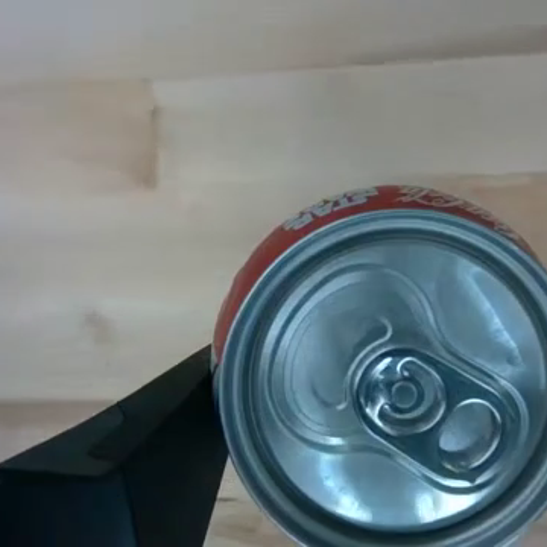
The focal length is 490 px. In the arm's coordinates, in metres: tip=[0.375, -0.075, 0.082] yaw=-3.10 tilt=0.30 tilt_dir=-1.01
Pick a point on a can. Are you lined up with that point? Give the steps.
Can: pixel (401, 365)
Where the gripper would land: (386, 364)
Error right in the picture ≈ 0.004 m
Error up in the picture ≈ 0.009 m
Picture right, in the arm's axes = (cos(yaw), sin(yaw)) = (cos(-3.10), sin(-3.10)) = (-0.999, -0.042)
Picture up, in the arm's axes = (-sin(yaw), cos(yaw)) = (0.042, -0.999)
Move = error right × picture right + error up × picture up = 0.004 × (-0.999, -0.042) + 0.009 × (0.042, -0.999) = (-0.004, -0.009) m
New position = tip + move = (0.375, -0.075) + (-0.004, -0.009) = (0.371, -0.084) m
Length of the move = √((-0.004)² + (-0.009)²) = 0.010 m
Lined up (within 0.02 m)? 0.010 < 0.02, so yes
